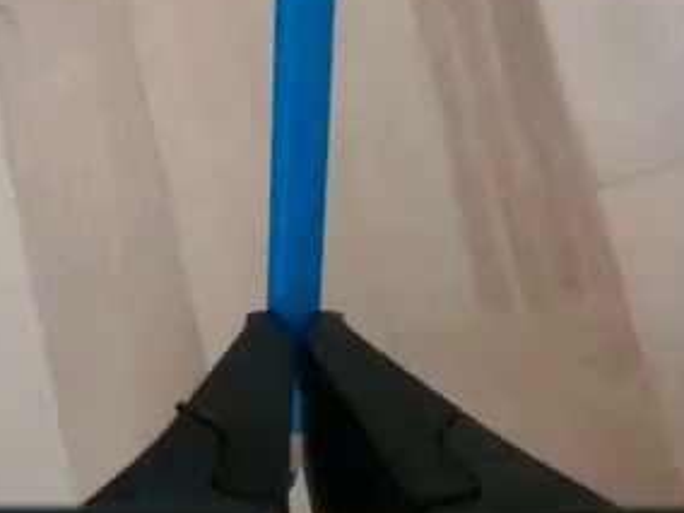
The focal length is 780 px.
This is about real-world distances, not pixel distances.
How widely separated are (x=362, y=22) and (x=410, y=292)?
6.1 centimetres

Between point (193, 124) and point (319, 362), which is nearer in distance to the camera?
point (319, 362)

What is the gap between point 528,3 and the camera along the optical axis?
0.542ft

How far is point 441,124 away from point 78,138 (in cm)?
9.5

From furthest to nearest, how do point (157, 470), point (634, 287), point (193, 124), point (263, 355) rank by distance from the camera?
point (193, 124) > point (634, 287) > point (263, 355) > point (157, 470)

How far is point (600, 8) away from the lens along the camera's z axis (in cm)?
16.2

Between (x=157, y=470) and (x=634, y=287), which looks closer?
(x=157, y=470)

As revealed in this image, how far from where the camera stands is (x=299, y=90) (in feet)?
0.31

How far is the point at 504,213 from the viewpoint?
0.17 m

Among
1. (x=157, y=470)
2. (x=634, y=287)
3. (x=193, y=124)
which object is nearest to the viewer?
(x=157, y=470)

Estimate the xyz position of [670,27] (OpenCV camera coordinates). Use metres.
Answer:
(0.063, -0.045, 0.159)

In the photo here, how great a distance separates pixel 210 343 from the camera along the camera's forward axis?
18.9cm

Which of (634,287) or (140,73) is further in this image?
(140,73)

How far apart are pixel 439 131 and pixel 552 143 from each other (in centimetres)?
2.3

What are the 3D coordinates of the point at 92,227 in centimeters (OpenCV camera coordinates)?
(-6.6, -0.8, 19.7)

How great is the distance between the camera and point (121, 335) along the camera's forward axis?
196 mm

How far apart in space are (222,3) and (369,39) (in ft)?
0.13

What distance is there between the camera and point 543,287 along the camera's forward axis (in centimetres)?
16.7

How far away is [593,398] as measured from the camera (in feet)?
0.54

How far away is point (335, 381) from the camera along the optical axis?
0.08 meters

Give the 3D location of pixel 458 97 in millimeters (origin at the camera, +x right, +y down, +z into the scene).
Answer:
(24, -34, 170)

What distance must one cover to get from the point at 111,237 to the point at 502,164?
0.321ft
